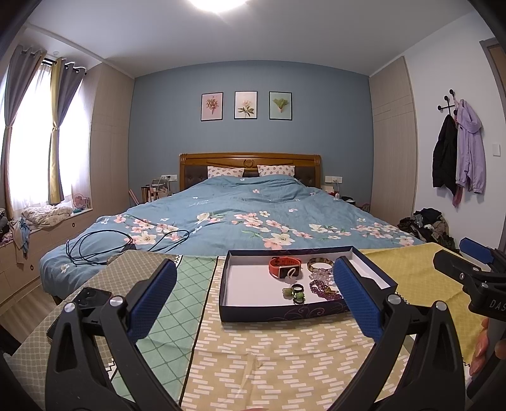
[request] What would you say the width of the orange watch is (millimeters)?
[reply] around 61mm
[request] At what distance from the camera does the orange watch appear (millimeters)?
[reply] around 349mm
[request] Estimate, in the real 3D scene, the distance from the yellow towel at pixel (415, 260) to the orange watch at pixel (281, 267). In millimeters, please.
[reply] around 369mm
